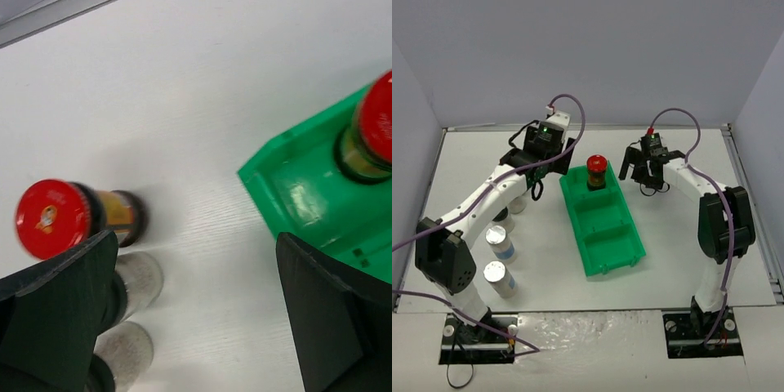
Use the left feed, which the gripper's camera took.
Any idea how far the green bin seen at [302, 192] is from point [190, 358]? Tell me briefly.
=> 22.2cm or so.
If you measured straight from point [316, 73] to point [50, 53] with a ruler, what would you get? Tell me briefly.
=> It's about 34.0cm.
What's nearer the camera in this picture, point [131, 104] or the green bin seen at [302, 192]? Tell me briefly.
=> the green bin seen at [302, 192]
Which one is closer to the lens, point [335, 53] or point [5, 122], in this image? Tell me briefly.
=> Point [335, 53] is closer.
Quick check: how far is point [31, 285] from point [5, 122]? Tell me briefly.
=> 43.0cm
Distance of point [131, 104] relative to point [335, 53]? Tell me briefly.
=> Straight line: 24.0cm.
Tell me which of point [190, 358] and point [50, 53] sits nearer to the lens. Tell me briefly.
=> Point [190, 358] sits closer.
